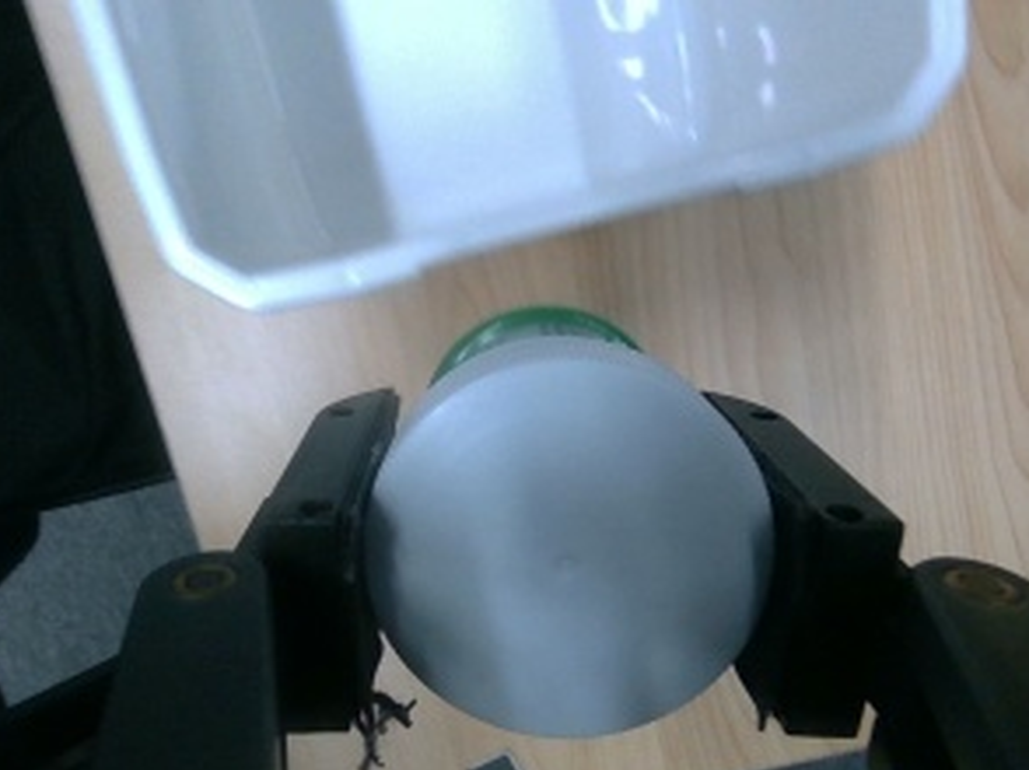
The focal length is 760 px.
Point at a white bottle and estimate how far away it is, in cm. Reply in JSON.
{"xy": [568, 561], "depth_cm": 8.1}
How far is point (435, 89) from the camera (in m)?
0.28
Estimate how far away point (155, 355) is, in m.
0.29
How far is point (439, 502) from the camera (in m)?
0.08
